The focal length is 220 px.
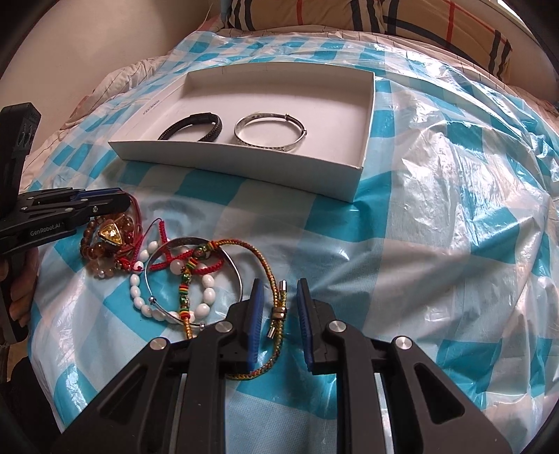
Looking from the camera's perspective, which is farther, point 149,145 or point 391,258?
point 149,145

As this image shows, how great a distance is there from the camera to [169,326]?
4.32 inches

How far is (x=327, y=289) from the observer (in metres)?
0.115

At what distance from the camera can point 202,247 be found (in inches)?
5.27

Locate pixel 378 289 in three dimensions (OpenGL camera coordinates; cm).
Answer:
(5.2, -2.9, -10.3)

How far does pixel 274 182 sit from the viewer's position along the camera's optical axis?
156mm

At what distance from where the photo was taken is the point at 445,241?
96mm

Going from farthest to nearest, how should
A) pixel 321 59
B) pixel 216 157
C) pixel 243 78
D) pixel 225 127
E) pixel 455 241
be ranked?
pixel 321 59 → pixel 243 78 → pixel 225 127 → pixel 216 157 → pixel 455 241

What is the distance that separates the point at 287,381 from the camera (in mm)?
86

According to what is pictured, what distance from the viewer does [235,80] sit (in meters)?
0.254

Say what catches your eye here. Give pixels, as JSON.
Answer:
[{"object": "red knotted cord", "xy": [210, 267]}]

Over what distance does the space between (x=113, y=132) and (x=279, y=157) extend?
33.7cm

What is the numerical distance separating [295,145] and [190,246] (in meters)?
0.118

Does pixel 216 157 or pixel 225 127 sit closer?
pixel 216 157

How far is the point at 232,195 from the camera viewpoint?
0.515 feet

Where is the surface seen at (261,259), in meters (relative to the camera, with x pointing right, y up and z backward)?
(-0.011, -0.015, -0.128)

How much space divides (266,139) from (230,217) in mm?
89

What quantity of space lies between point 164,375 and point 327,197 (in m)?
0.139
